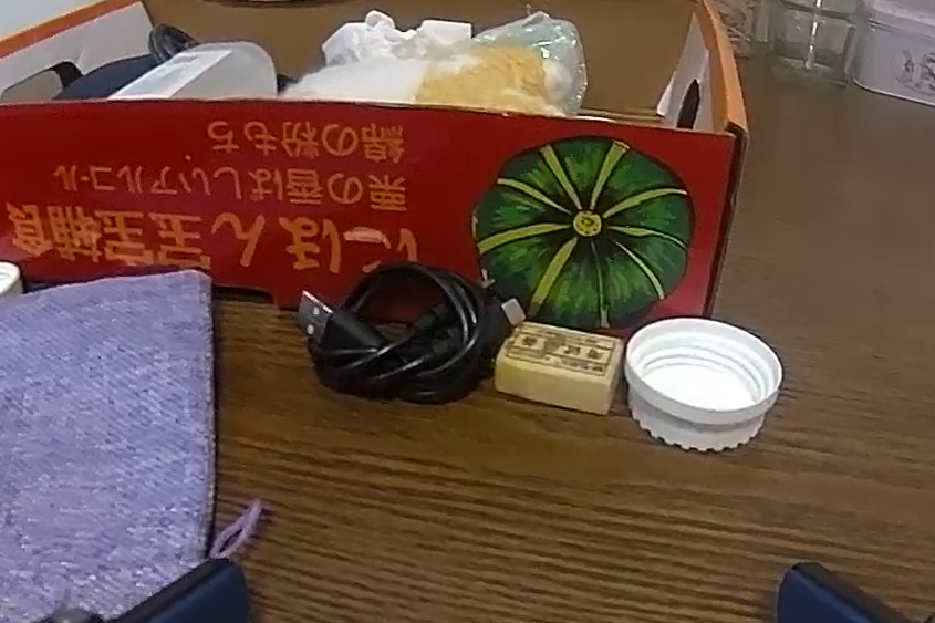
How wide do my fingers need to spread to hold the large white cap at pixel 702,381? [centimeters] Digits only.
4.0
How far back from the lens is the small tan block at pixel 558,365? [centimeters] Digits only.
21.8
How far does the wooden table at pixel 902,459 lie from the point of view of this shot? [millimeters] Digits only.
210
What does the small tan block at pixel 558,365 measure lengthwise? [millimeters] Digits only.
33
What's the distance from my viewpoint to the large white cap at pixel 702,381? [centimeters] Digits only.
20.7
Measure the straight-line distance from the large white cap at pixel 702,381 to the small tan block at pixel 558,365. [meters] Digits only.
0.038
